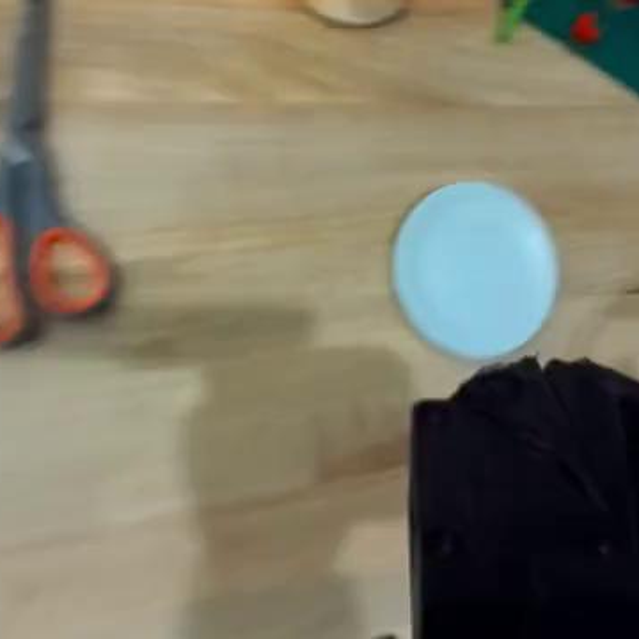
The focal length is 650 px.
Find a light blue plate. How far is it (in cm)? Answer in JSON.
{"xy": [476, 268], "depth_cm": 42.5}
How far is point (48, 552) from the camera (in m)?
0.331
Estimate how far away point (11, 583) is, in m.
0.324
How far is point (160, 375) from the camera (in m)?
0.359
